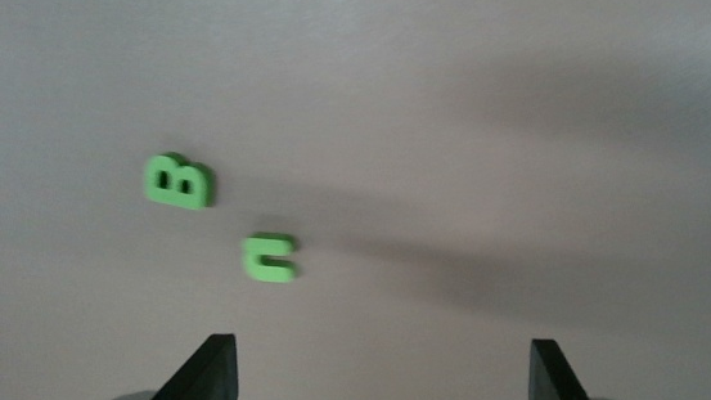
fingers to the small green foam letter @ x=175, y=181 how far
Answer in m. Digits only.
0.147
